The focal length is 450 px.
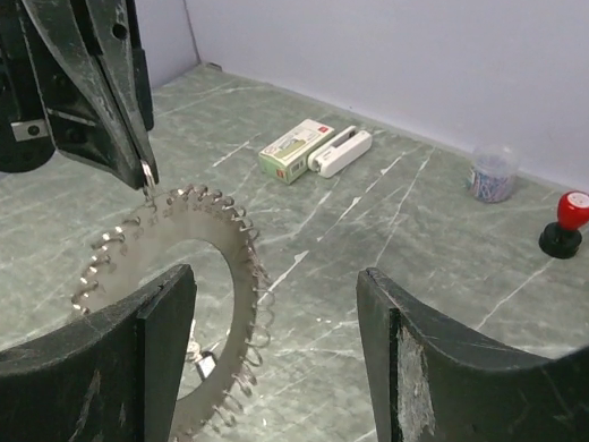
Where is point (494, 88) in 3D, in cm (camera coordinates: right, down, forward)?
(26.8, -17.7, 59.3)

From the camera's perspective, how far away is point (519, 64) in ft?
1.814

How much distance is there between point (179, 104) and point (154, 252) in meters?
0.674

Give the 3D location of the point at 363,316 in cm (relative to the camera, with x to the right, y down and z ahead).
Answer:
(2.0, 2.8, 13.2)

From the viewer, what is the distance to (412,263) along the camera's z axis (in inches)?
20.63

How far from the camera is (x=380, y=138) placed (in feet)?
2.290

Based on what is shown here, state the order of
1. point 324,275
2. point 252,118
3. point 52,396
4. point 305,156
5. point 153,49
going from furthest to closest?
point 153,49 → point 252,118 → point 305,156 → point 324,275 → point 52,396

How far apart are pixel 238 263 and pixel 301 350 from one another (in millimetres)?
242

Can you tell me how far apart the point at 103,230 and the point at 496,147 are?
536 mm

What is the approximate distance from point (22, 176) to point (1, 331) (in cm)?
30.7

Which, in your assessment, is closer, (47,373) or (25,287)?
(47,373)

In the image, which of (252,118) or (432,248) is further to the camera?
(252,118)

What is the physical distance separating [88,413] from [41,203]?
2.261 feet

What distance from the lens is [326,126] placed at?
2.201ft

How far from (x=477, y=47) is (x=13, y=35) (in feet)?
1.752

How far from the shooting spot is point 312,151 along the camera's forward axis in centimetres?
64.4

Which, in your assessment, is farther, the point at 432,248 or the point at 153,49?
the point at 153,49

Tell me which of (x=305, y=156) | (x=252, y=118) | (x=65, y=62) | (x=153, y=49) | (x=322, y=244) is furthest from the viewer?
(x=153, y=49)

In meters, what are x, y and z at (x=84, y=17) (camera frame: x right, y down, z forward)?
(-0.103, -0.100, 0.216)

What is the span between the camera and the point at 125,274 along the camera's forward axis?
0.199 metres

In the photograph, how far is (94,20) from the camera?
0.705 ft

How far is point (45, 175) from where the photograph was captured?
71.2cm

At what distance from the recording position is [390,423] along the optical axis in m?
0.098
